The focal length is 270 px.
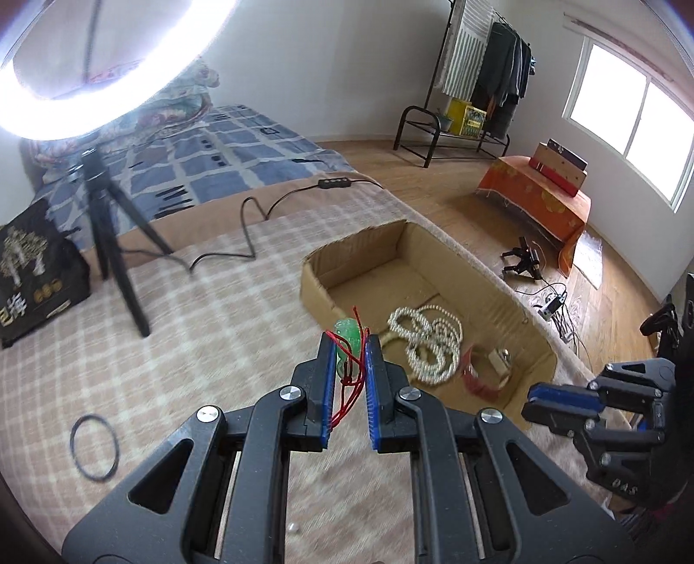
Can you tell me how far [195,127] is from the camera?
760mm

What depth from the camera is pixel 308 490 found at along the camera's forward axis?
15.8 cm

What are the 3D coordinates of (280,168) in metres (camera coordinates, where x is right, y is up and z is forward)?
(-0.154, 0.239, 0.563)

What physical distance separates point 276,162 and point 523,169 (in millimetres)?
1461

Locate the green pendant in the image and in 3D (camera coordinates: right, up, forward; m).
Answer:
(348, 336), at (0.000, -0.030, 0.127)

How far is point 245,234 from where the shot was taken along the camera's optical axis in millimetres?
360

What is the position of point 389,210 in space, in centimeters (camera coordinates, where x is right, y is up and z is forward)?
(7.4, 11.2, 46.5)

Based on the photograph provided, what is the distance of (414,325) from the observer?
0.290 m

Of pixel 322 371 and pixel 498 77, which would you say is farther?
pixel 498 77

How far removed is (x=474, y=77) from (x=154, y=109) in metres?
2.057

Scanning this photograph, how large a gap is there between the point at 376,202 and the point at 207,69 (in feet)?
2.480

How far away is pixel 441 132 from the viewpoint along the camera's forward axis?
1.670 metres

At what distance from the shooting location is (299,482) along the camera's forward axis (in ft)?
0.533

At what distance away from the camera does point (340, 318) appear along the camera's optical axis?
0.212m

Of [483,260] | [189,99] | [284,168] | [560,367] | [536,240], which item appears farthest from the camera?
[536,240]

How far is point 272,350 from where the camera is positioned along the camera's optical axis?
0.247 m

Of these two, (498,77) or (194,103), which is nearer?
(194,103)

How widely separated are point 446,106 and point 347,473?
7.427 feet
